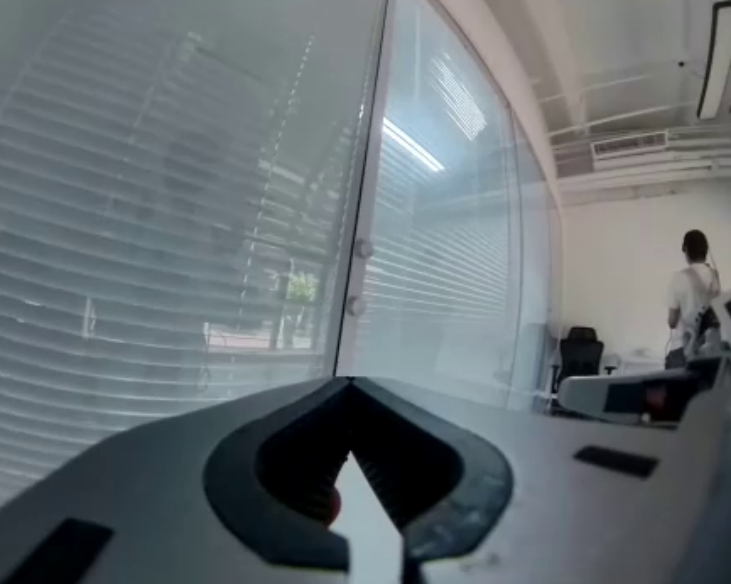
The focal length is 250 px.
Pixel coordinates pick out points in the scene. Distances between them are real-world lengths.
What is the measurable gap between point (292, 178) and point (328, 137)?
0.116 metres

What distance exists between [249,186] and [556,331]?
329.0 cm

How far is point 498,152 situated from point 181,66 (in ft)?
4.229

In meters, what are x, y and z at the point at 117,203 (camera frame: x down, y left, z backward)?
(-0.094, 0.292, -0.209)

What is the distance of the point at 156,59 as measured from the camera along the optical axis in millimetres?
191

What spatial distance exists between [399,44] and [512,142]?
1.091m

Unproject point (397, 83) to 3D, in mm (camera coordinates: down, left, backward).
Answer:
(-533, -94, -525)

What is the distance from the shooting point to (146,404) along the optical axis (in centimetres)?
25.1

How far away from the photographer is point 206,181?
28.0 cm

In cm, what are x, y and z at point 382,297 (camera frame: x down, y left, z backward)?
(1.3, -3.5, -52.2)

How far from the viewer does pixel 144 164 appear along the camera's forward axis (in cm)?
22.2

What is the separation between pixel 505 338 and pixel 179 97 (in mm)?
1354

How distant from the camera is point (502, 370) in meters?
1.120

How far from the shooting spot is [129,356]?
0.778 feet

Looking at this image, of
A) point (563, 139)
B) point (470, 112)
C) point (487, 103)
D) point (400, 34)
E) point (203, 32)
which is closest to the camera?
point (203, 32)

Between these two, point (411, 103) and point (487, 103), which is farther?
point (487, 103)

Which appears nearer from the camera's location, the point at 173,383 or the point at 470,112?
the point at 173,383

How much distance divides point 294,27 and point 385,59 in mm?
253

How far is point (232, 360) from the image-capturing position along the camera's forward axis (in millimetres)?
329

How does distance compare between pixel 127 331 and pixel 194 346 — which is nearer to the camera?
pixel 127 331

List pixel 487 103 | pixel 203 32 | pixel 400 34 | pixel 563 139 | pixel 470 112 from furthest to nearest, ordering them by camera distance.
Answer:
pixel 563 139, pixel 487 103, pixel 470 112, pixel 400 34, pixel 203 32

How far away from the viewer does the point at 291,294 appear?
384 mm

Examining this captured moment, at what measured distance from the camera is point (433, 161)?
0.640m
